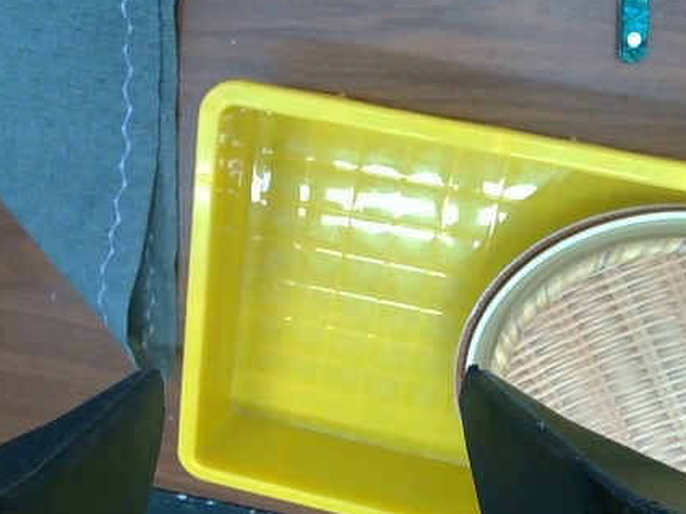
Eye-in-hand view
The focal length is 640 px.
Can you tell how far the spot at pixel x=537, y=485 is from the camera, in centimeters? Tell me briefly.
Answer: 9.9 cm, roughly.
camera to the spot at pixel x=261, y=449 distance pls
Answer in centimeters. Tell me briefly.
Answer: The depth is 41.7 cm.
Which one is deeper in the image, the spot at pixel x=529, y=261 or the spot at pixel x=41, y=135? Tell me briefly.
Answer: The spot at pixel x=41, y=135 lies farther out.
